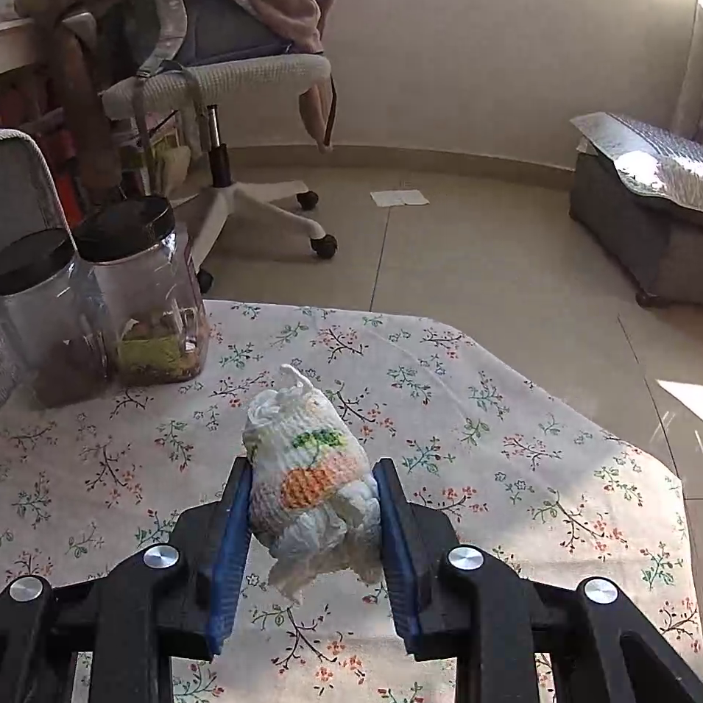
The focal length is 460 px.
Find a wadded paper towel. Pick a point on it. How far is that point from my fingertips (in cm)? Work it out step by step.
Where the fingertips would meet: at (320, 487), depth ≈ 12.9 cm
Wadded paper towel: at (310, 492), depth ≈ 10.4 cm
Ahead = object depth - fingertip depth = 10.4 - 12.9 = -2.5 cm
Right of the fingertips ≈ -0.3 cm
Down from the fingertips ≈ -0.6 cm
Total distance = √(ahead² + right² + down²) = √((-2.5)² + (-0.3)² + (-0.6)²) = 2.6 cm
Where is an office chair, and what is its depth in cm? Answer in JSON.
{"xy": [236, 80], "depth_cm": 72.8}
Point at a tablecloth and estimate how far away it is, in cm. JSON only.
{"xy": [501, 456], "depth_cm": 35.0}
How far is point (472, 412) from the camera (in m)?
0.387
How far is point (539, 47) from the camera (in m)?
1.154
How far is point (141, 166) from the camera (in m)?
1.418
